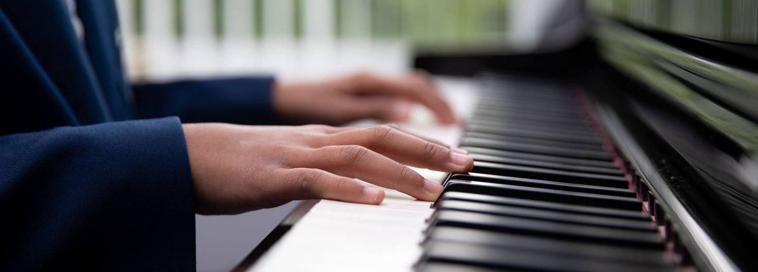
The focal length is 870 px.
- the black piano key at (549, 245) camera depth: 33.1 centimeters.
- the black piano key at (549, 245) actual length: 9.2 centimeters.
